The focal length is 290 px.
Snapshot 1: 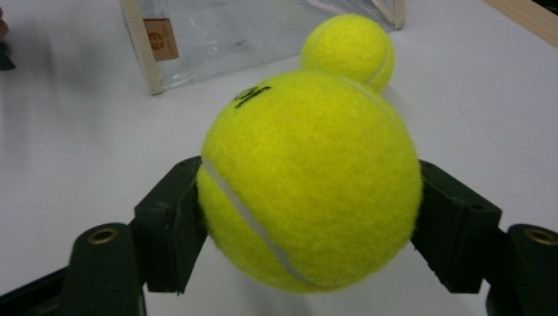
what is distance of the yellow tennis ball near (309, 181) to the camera About 6.4 centimetres
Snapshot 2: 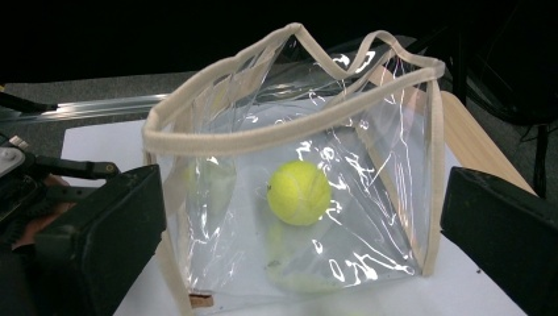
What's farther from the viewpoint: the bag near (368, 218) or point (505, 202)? The bag near (368, 218)
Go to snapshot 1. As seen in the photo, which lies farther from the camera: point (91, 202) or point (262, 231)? Point (91, 202)
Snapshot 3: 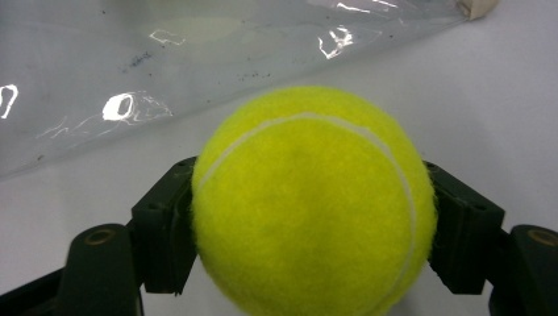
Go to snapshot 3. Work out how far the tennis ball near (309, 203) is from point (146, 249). About 4.0 centimetres
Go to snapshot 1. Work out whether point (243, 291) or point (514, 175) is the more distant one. Point (514, 175)
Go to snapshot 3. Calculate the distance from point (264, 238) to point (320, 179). About 1.8 centimetres
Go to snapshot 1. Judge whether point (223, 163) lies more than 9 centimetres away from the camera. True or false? False
